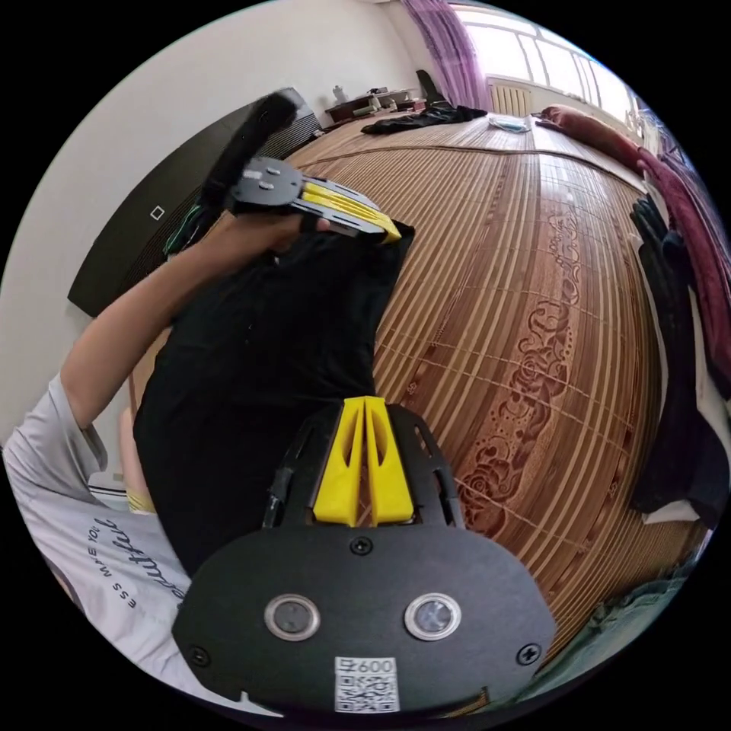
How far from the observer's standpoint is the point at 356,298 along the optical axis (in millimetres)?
313

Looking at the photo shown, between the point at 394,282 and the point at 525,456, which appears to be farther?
the point at 394,282

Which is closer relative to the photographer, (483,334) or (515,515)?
(515,515)

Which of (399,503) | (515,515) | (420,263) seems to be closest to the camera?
(399,503)

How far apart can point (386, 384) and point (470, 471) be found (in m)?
0.13

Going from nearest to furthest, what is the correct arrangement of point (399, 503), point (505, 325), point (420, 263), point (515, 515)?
1. point (399, 503)
2. point (515, 515)
3. point (505, 325)
4. point (420, 263)

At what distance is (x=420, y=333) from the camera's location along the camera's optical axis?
252 millimetres

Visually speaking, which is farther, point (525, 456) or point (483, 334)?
point (483, 334)

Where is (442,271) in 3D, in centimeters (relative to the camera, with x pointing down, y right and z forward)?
(-14.5, 10.7, 26.8)

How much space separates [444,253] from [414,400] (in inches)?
8.78

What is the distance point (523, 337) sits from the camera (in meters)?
0.19

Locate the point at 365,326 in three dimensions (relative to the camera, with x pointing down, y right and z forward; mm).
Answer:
(-68, -2, 291)

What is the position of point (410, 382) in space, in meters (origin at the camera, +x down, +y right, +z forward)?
(0.008, 0.050, 0.237)

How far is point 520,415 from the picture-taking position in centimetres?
16.6

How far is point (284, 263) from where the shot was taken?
16.73 inches

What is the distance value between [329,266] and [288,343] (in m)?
0.16

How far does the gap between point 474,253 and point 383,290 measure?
14.6 cm

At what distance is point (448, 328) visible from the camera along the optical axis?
239 mm

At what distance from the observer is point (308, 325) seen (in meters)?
0.33

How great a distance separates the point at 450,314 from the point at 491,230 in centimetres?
17.9

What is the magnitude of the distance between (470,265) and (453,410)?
20.2cm

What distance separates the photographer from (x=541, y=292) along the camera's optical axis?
18.9cm

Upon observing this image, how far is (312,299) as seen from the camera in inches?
13.67
